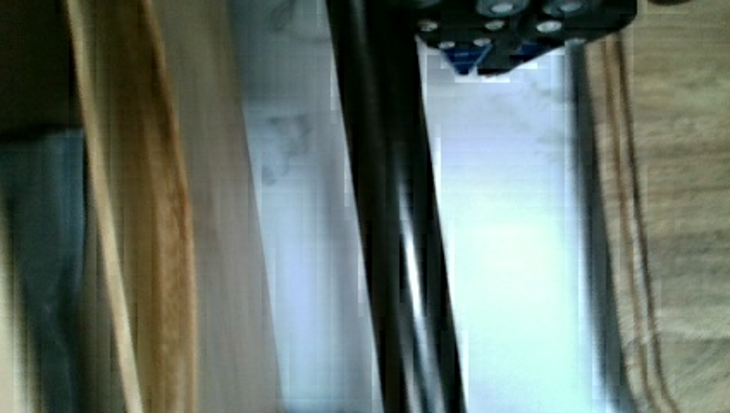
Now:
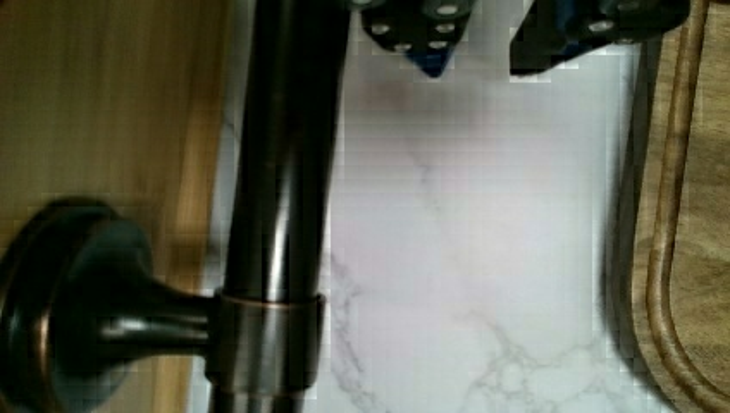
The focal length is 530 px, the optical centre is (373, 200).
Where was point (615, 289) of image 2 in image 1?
[617, 382]
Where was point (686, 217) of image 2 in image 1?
[660, 311]
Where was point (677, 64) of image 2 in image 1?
[618, 179]
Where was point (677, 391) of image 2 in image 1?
out of view
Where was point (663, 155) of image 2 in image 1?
[628, 262]
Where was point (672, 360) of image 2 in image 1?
out of view
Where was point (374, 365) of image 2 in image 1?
out of view
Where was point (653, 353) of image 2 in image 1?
out of view
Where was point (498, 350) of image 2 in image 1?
out of view
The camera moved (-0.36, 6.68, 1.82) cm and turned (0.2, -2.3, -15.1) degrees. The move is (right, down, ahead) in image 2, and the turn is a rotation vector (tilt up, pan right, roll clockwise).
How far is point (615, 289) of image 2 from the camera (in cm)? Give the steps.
Same point in image 1: (617, 382)
Lens distortion: small
With the camera's turn undone = (617, 382) rotated by (-0.2, 2.3, 15.1) degrees = (586, 448)
Shift in y = 448 − 289 = 159 px
Pixels from centre = 448 − 200 = 248 px
Depth = (focal length × move down − pixels from centre × move ahead) / shift = (530 × 6.68 − 248 × 1.82) / 159 = (3540.4 − 451.36) / 159 = 3089.04 / 159 = 19.4 cm
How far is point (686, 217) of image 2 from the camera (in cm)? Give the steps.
Same point in image 1: (660, 311)
Lens distortion: small
With the camera's turn undone = (660, 311) rotated by (-0.2, 2.3, 15.1) degrees = (648, 391)
Shift in y = 391 − 217 = 174 px
Pixels from centre = 391 − 200 = 191 px
Depth = (focal length × move down − pixels from centre × move ahead) / shift = (530 × 6.68 − 191 × 1.82) / 174 = (3540.4 − 347.62) / 174 = 3192.78 / 174 = 18.3 cm
